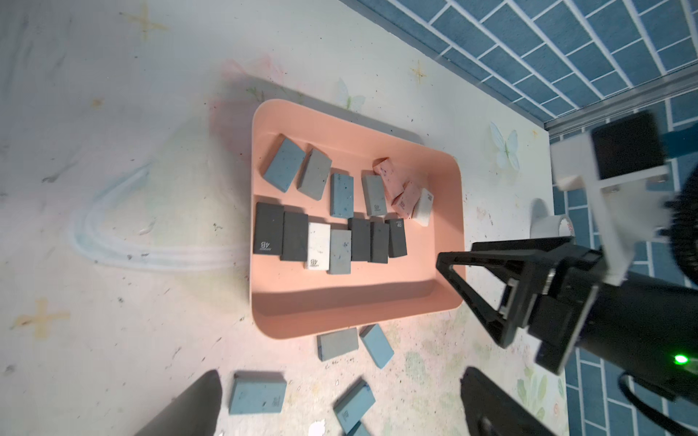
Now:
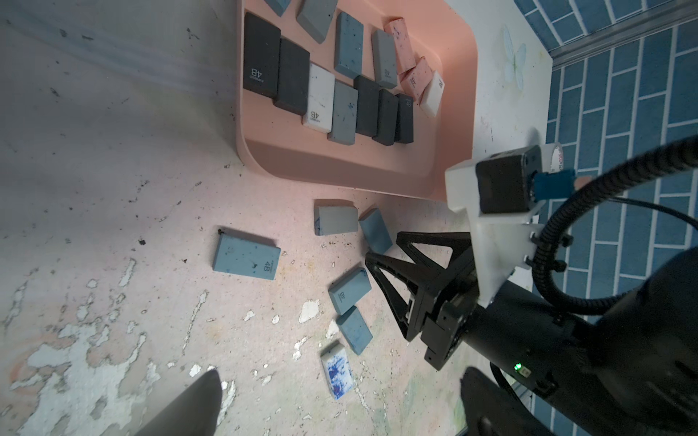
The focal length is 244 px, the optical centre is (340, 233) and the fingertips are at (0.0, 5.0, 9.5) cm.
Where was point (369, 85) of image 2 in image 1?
[361, 223]
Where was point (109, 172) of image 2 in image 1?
[153, 348]
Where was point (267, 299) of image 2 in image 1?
[276, 428]
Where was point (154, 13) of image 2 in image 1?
[191, 221]
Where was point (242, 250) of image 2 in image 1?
[253, 392]
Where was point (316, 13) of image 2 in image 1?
[312, 183]
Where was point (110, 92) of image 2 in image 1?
[157, 287]
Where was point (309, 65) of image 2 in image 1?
[308, 224]
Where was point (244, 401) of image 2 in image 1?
out of view
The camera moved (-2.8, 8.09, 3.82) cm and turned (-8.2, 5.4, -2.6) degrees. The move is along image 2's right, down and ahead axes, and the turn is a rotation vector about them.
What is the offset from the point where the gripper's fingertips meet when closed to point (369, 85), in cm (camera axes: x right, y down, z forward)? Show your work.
Same point in image 1: (361, 223)
Lens distortion: small, but non-square pixels can throw off triangulation
Depth by eye ≈ 22.8 cm
Right of the camera ≈ 2.7 cm
Down from the camera ≈ -12.9 cm
From the fingertips = (right, down, depth) - fingertips = (2.7, -12.9, 22.8) - (0.0, 5.0, 9.5) = (2.7, -17.9, 13.3) cm
Would closing now pinch that exact spot? no
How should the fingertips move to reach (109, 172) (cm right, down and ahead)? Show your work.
Same point in image 1: (153, 348)
Lens distortion: small, but non-square pixels can throw off triangulation
Depth by eye ≈ 14.0 cm
Right of the camera ≈ -13.3 cm
Down from the camera ≈ -3.3 cm
From the fingertips = (right, down, depth) - fingertips = (-13.3, -3.3, 14.0) - (0.0, 5.0, 9.5) = (-13.3, -8.3, 4.5) cm
Would closing now pinch that exact spot? no
